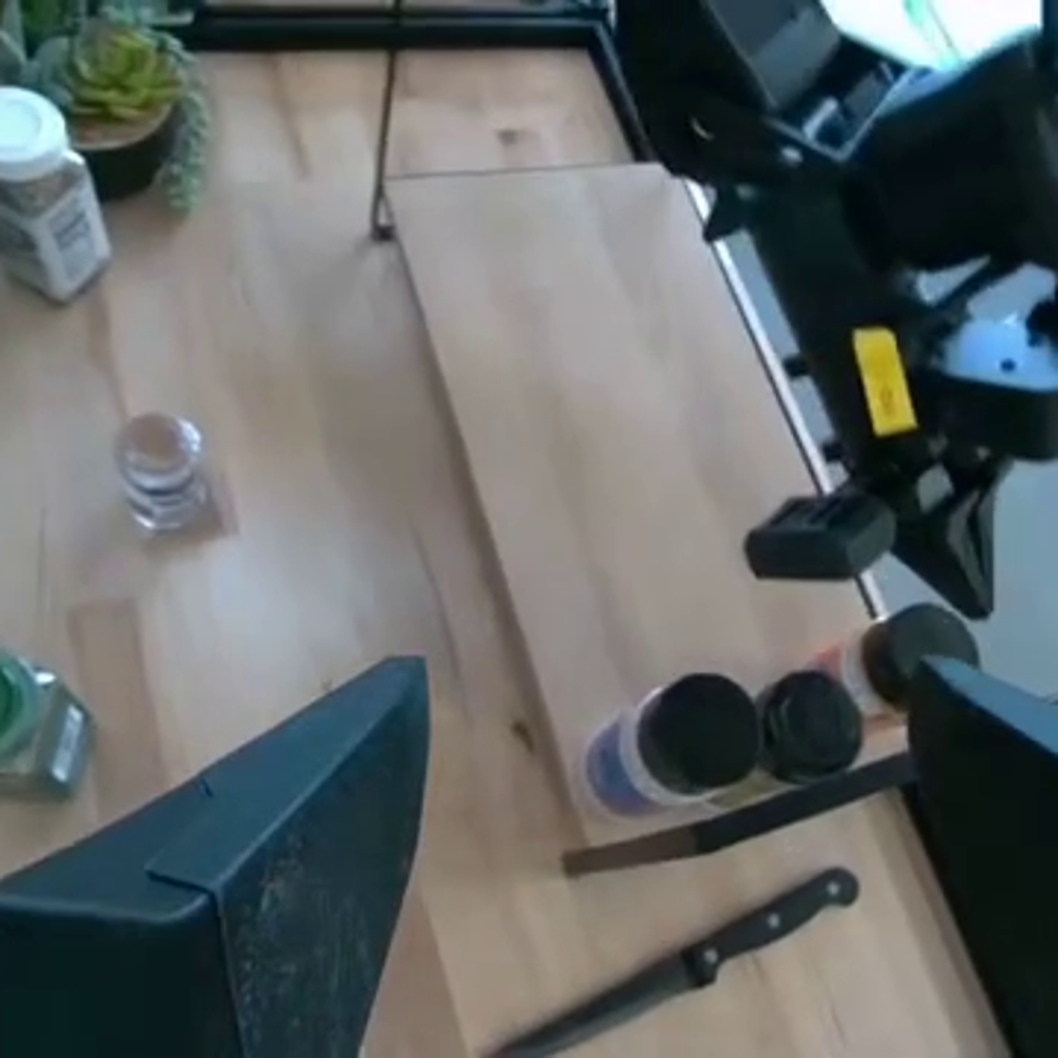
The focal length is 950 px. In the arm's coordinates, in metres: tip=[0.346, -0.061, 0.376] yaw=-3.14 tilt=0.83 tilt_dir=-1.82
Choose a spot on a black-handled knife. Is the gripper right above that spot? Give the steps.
Black-handled knife: pixel (721, 941)
Spot straight below the gripper: (387, 907)
Offset right in the image ≈ 0.166 m
Offset up in the image ≈ -0.012 m
Image right, in the arm's axes = (cos(yaw), sin(yaw)) = (cos(-3.14), sin(-3.14)) = (-1.000, -0.002)
Image up, in the arm's axes = (-sin(yaw), cos(yaw)) = (0.002, -1.000)
Move = offset right · image right + offset up · image up = 0.166 · (-1.000, -0.002) + (-0.012) · (0.002, -1.000) = (-0.166, 0.012) m
Target = tip + move = (0.346, -0.061) + (-0.166, 0.012) = (0.180, -0.049) m
Length of the move = √((-0.166)² + 0.012²) = 0.166 m
Lined up (within 0.02 m)? 0.166 ≥ 0.02, so no
